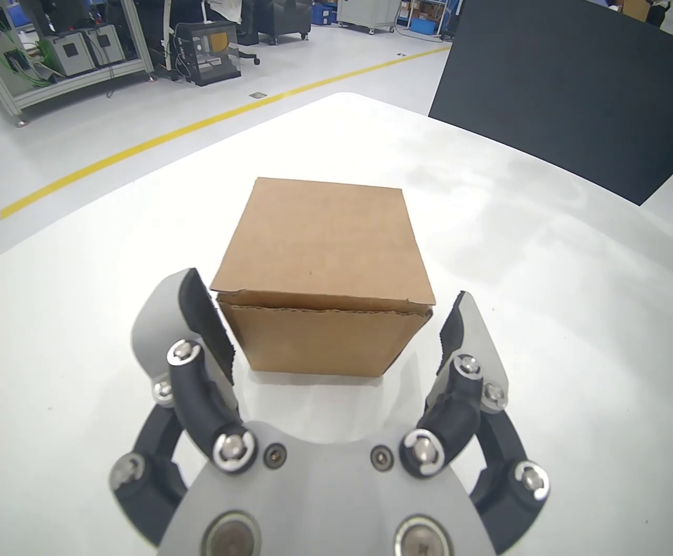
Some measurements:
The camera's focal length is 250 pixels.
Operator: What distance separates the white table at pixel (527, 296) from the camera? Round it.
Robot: About 20 cm
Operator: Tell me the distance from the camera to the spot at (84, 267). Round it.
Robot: About 19 cm
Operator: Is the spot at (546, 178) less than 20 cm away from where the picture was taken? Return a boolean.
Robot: False
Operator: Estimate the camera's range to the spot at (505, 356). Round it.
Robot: About 17 cm
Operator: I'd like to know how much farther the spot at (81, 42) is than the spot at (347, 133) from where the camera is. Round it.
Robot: About 132 cm
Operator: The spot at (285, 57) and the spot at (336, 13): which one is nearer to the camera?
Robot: The spot at (285, 57)
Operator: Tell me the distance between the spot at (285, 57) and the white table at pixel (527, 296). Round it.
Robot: About 396 cm
